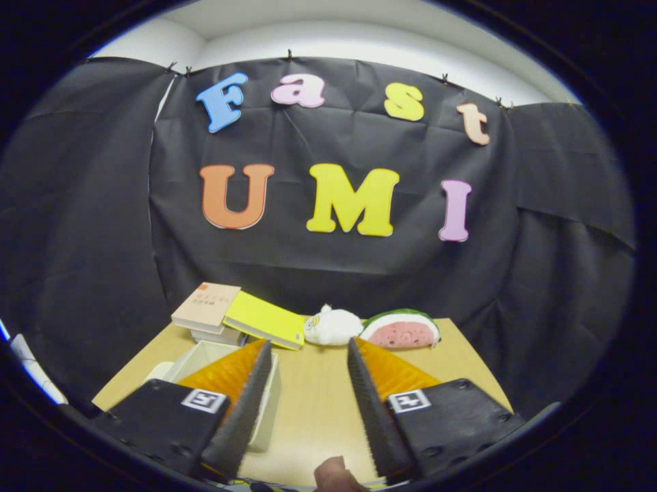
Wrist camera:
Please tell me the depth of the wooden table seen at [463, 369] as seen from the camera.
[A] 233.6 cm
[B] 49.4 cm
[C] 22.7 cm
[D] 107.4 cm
[B] 49.4 cm
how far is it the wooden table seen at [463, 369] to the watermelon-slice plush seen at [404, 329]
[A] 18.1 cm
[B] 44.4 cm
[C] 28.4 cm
[C] 28.4 cm
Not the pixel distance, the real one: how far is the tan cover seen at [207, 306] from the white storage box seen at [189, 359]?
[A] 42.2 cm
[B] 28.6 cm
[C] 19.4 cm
[B] 28.6 cm
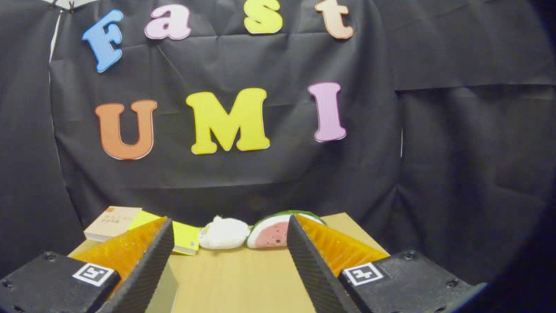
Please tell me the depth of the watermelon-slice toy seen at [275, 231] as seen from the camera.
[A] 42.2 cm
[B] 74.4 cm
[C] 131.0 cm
[B] 74.4 cm
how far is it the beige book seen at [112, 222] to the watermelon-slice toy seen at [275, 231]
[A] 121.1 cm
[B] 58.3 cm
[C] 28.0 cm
[B] 58.3 cm
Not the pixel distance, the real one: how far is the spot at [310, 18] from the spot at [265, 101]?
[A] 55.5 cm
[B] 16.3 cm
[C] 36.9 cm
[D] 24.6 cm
[A] 55.5 cm
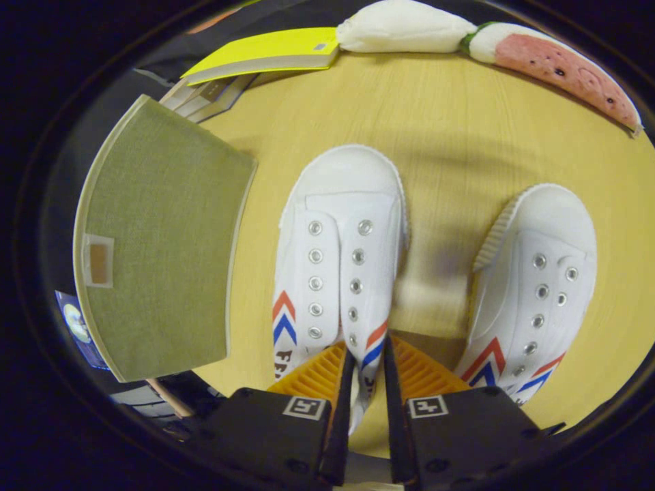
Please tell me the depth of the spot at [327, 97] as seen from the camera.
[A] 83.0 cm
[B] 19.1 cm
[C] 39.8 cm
[B] 19.1 cm
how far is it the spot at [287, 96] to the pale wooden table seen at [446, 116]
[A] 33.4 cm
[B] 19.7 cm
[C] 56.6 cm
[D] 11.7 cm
[B] 19.7 cm
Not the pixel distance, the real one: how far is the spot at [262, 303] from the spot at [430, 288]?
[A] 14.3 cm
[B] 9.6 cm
[A] 14.3 cm
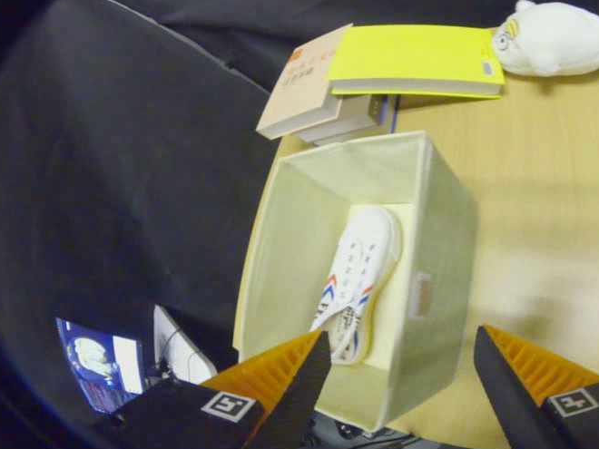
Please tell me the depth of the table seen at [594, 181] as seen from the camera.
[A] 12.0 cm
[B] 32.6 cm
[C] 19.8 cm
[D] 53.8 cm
[C] 19.8 cm
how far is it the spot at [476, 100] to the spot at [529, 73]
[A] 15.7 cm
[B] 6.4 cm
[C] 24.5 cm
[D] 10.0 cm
[D] 10.0 cm
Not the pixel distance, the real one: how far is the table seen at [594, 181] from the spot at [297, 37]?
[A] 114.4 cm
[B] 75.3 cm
[B] 75.3 cm
